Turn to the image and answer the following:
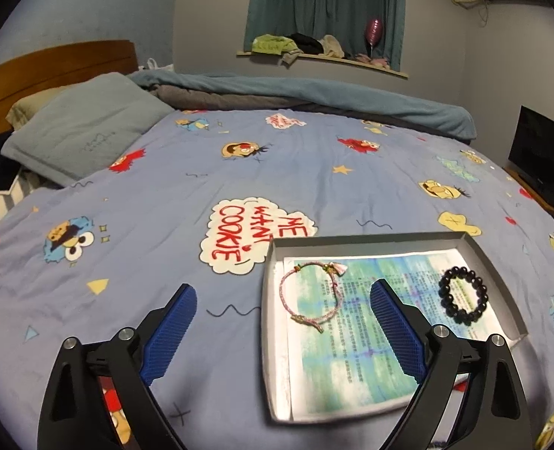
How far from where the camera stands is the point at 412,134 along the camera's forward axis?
82.7cm

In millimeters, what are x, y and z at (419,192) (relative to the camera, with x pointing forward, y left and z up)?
(422, -304, 69)

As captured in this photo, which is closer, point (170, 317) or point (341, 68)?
point (170, 317)

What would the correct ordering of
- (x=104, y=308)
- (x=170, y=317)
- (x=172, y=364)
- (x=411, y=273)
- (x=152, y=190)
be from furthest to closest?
(x=152, y=190) → (x=411, y=273) → (x=104, y=308) → (x=172, y=364) → (x=170, y=317)

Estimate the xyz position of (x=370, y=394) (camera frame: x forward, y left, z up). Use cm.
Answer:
(14.8, -8.0, -14.8)

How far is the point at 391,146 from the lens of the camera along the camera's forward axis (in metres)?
0.655

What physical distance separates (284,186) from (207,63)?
206.1 cm

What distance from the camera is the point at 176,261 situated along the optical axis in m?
0.264

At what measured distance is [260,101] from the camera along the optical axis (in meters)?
0.905

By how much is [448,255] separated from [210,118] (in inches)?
32.80

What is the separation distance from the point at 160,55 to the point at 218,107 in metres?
1.320

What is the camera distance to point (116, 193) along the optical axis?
0.364 meters

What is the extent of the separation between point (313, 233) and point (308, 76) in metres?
2.035

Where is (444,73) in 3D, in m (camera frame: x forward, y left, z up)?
(1.476, -1.681, 1.537)

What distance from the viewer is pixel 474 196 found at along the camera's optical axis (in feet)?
1.383

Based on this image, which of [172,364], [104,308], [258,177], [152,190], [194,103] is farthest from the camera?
[194,103]

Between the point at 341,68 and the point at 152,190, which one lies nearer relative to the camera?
the point at 152,190

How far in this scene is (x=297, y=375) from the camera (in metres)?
0.169

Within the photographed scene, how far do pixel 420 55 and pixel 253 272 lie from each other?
249.4 centimetres

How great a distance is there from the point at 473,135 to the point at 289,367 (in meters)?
1.356

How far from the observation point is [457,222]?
13.23 inches

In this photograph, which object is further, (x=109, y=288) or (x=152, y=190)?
(x=152, y=190)

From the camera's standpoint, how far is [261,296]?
235 millimetres
